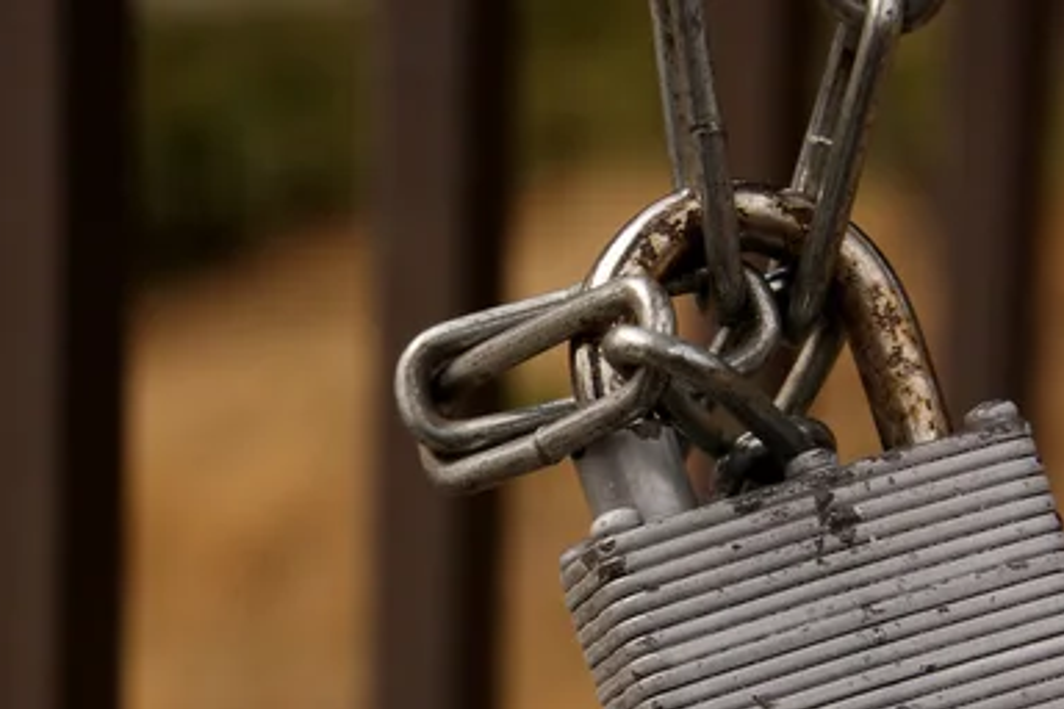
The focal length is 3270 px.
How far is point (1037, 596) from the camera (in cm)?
28.5
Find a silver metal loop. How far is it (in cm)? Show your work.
Location: (574, 416)
Endpoints: (436, 483), (663, 292)
Size in pixels = sqrt((663 - 436)^2 + (483 - 292)^2) = 297 px
Real size ≈ 2.5 cm
Depth = focal length * real size / size in pixels = 3270 * 2.5 / 297 = 27.5 cm
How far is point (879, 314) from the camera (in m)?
0.294
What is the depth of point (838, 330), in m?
0.297
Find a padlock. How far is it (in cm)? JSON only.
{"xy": [840, 624], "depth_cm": 27.9}
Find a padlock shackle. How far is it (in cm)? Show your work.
Location: (852, 300)
Endpoints: (619, 234), (932, 361)
Size in pixels = sqrt((932 - 619)^2 + (361 - 234)^2) = 338 px
Real size ≈ 3.0 cm
Depth = focal length * real size / size in pixels = 3270 * 3.0 / 338 = 29.0 cm
